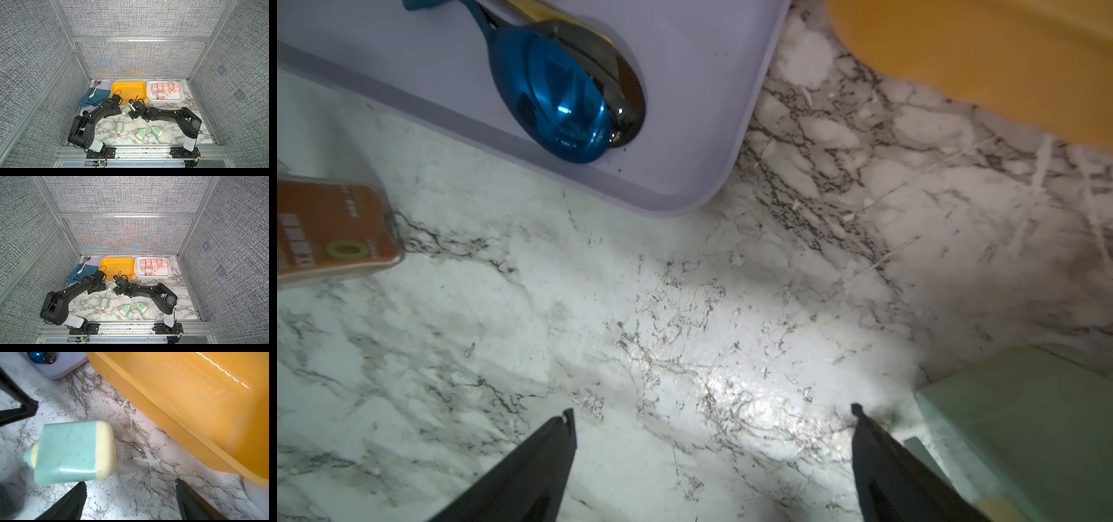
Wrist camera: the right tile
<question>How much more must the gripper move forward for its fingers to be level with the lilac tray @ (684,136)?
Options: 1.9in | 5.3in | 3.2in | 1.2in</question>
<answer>3.2in</answer>
